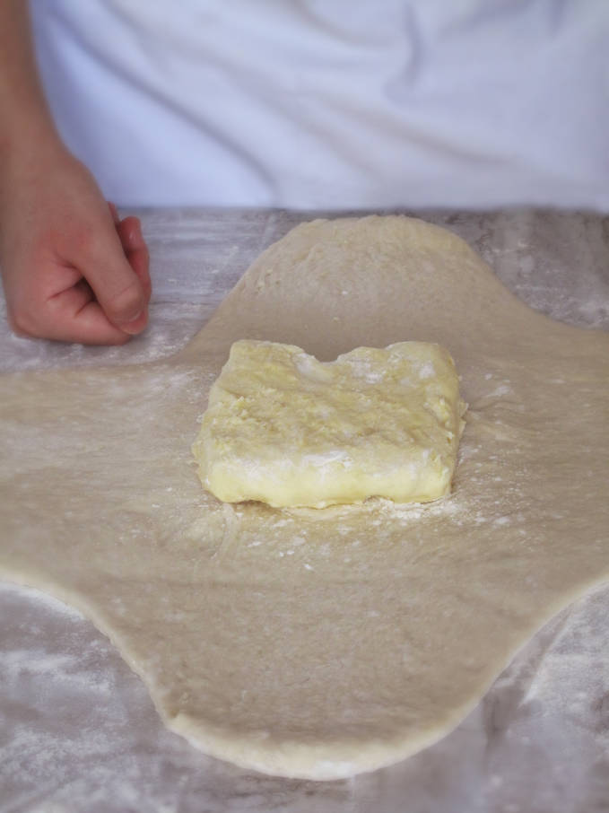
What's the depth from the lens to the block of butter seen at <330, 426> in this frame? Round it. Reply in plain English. 0.90 meters.
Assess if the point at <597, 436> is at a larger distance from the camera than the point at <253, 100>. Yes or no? No.
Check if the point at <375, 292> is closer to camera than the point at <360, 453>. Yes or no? No.
